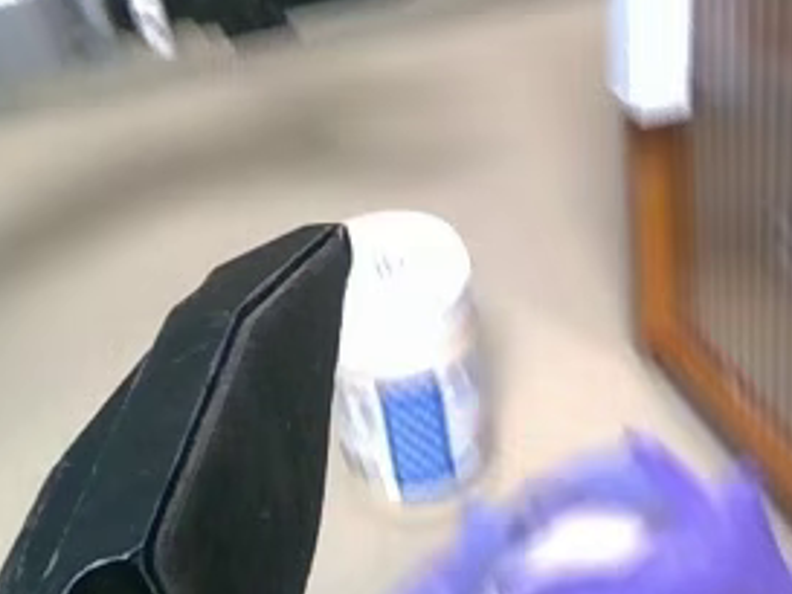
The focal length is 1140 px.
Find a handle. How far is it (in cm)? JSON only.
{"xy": [648, 21], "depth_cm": 36.0}
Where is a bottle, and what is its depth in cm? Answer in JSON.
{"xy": [396, 357], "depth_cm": 35.5}
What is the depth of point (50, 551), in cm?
6.7
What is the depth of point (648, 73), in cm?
36.7
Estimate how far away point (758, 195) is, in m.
0.353
